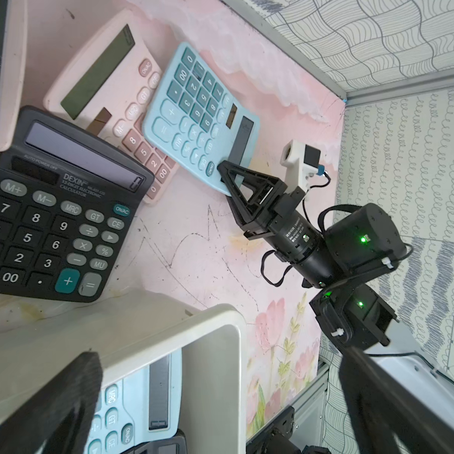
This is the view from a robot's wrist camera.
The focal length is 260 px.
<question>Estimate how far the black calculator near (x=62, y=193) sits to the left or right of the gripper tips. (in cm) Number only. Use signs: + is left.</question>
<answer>13.9</answer>
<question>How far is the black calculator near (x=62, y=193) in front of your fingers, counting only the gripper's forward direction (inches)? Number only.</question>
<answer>5.9</answer>
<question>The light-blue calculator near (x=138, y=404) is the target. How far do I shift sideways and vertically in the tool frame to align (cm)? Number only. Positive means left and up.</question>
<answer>(7.9, -16.9)</answer>
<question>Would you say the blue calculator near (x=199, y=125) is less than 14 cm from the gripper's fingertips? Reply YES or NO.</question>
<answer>NO.</answer>
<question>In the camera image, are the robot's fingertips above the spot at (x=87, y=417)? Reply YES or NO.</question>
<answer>YES.</answer>
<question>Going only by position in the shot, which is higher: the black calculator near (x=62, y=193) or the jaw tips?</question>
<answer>The black calculator near (x=62, y=193).</answer>
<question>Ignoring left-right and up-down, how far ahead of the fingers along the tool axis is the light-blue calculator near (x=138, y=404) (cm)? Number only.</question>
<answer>8.2</answer>
